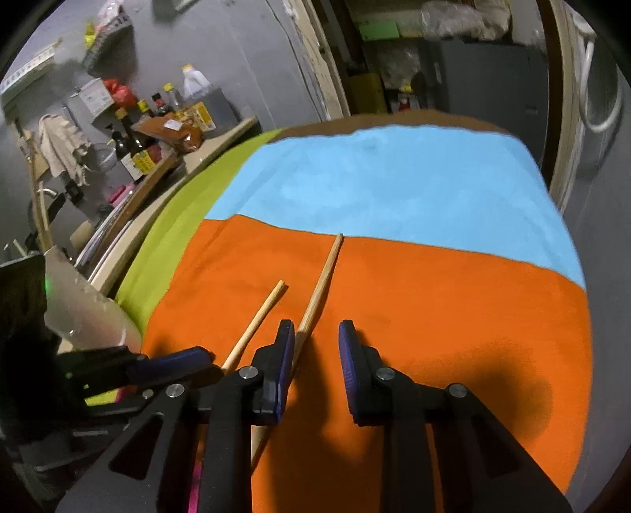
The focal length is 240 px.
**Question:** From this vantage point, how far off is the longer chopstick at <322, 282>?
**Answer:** 155 millimetres

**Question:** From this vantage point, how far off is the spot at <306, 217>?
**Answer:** 199 millimetres

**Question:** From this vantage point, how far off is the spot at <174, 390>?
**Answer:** 65 millimetres

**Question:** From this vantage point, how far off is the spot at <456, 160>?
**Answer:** 183 millimetres

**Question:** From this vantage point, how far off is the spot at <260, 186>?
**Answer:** 243 millimetres

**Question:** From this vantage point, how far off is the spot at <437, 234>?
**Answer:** 148 millimetres

